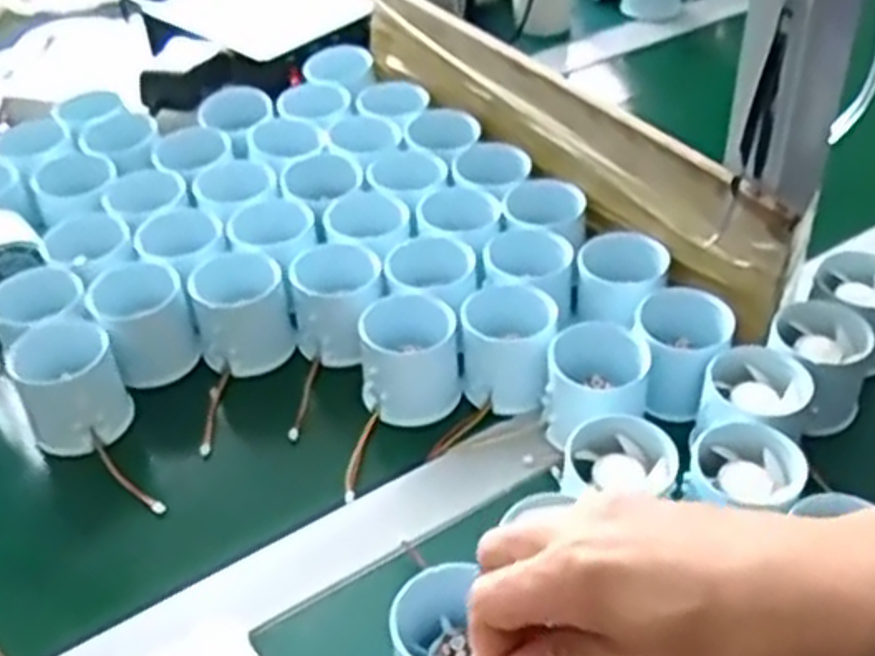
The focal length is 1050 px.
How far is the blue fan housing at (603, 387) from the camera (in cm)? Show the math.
Opposite edges: (562, 330), (562, 450)
Physical size ~ 6.3 cm
Apparent size = 450 - 330 = 120 px
Depth = focal length * physical size / apparent size = 1050 * 6.3 / 120 = 55.1 cm
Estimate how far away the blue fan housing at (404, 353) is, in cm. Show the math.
Opposite edges: (409, 294), (409, 428)
Physical size ~ 7.4 cm
Apparent size = 428 - 294 = 134 px
Depth = focal length * physical size / apparent size = 1050 * 7.4 / 134 = 58.0 cm
